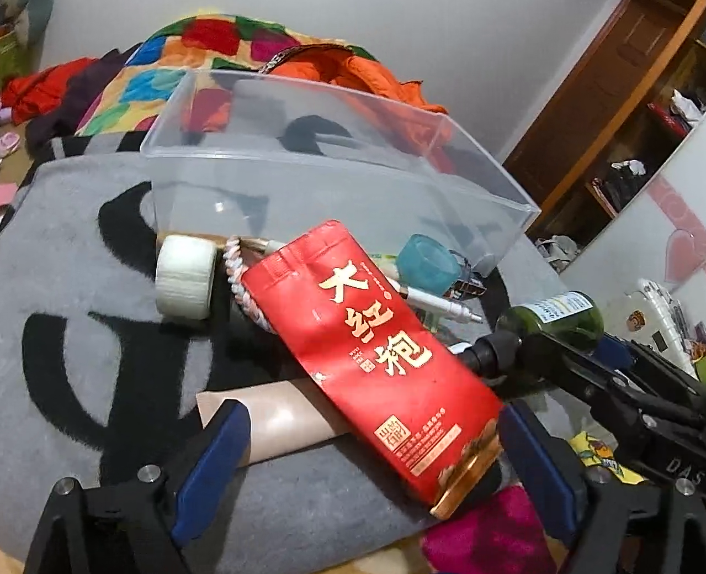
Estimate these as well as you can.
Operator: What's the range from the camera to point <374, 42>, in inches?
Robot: 58.2 inches.
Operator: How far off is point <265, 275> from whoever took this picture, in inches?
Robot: Approximately 5.6 inches.
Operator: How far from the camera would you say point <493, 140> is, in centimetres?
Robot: Close to 223.1 centimetres.
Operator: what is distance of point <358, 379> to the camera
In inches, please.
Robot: About 5.2 inches from the camera.
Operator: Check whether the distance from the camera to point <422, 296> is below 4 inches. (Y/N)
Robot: N.
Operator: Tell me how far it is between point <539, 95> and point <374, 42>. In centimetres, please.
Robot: I'd say 129.7 centimetres.
